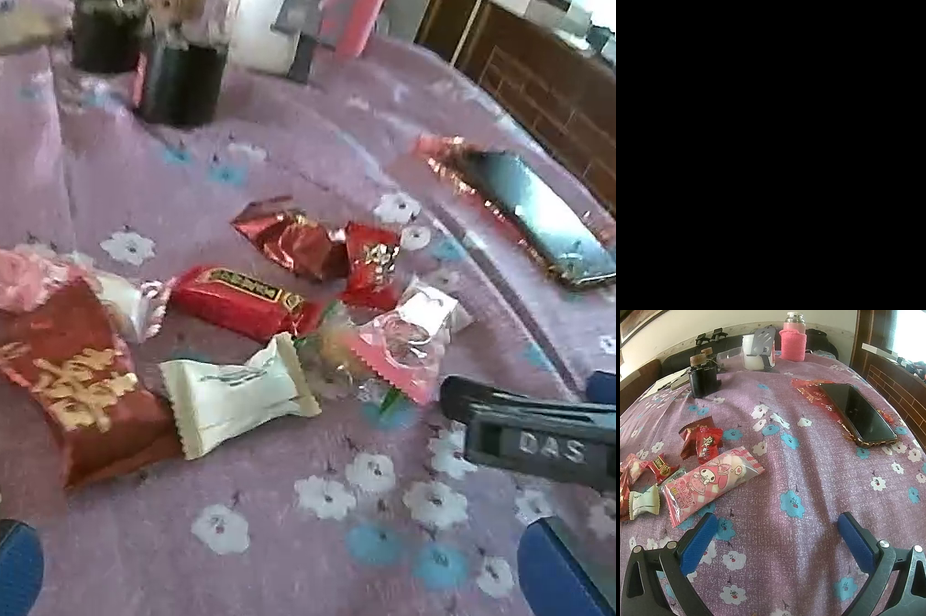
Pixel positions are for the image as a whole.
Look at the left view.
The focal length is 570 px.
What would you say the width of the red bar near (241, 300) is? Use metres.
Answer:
0.025 metres.
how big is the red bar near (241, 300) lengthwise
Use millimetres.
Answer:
62 millimetres.
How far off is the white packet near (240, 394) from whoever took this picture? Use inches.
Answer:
7.9 inches.
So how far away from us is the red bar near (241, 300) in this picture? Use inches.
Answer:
9.0 inches.
